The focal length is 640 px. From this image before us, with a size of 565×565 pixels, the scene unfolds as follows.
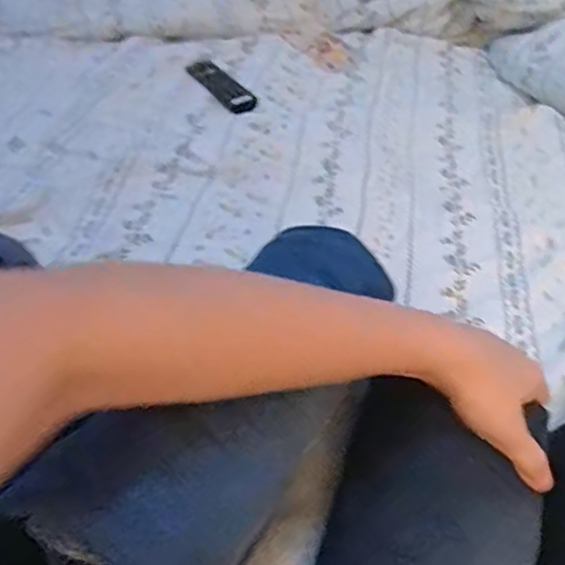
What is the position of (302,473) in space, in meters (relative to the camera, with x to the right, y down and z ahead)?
(0.014, 0.121, 0.405)

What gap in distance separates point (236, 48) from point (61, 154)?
1.243 ft

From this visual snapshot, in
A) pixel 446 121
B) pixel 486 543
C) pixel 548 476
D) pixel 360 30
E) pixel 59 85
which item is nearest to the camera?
pixel 486 543

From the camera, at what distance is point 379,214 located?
0.75m

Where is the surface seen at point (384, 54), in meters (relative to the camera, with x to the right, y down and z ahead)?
(0.179, -0.391, 1.107)

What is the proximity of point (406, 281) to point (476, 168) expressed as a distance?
24.2cm

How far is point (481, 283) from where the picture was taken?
0.65 m

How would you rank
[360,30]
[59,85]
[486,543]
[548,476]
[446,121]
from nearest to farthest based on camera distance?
[486,543] < [548,476] < [446,121] < [59,85] < [360,30]

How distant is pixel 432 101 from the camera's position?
0.95 meters

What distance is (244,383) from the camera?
31.7 cm

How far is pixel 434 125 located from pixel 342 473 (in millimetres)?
626

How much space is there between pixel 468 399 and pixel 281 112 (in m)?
0.63

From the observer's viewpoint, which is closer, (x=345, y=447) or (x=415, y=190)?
(x=345, y=447)

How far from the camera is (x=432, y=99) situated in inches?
37.66

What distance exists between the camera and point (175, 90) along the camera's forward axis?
3.358ft

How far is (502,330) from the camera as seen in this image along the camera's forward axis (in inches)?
23.27

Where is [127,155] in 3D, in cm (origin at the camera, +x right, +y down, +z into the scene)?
(-18.8, -15.7, 84.8)

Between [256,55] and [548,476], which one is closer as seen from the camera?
[548,476]

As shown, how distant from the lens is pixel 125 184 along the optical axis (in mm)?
800

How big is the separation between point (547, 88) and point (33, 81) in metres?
0.78

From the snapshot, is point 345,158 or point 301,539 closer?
point 301,539

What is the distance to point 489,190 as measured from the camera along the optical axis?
770mm

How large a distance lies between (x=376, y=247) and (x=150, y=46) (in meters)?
0.60
